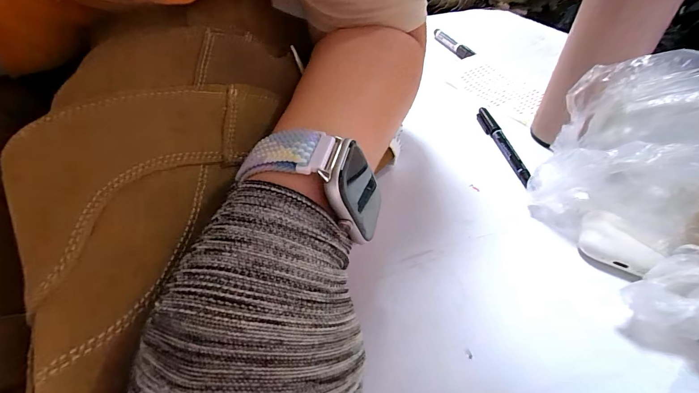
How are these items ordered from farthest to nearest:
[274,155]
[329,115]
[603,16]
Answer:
[603,16], [329,115], [274,155]

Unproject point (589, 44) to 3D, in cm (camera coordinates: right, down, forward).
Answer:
(18.6, -11.7, 25.8)

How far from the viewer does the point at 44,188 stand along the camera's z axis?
14.2 cm

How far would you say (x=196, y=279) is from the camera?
11.7 centimetres

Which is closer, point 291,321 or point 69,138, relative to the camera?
point 291,321

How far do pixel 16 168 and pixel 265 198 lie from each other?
116 mm

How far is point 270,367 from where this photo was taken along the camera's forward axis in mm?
107

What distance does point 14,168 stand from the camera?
149mm

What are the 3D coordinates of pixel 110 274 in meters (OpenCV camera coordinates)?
(-0.092, 0.030, 0.129)

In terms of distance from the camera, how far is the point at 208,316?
0.357 ft

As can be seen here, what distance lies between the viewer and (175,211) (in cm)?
14.9

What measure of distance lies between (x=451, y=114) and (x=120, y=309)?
41.2 centimetres

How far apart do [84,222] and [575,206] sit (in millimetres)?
314

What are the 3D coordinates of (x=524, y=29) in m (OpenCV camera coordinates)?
(0.316, -0.300, 0.601)

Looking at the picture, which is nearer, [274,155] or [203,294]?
[203,294]

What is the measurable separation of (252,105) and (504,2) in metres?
1.954

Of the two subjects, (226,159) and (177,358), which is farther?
(226,159)

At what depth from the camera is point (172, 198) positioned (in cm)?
15.1

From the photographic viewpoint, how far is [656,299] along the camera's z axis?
7.63 inches

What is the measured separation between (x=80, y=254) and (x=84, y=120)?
0.224 feet

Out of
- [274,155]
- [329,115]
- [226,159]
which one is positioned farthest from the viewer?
[329,115]

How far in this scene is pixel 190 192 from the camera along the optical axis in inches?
6.21

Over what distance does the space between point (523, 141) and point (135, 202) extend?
36.5cm
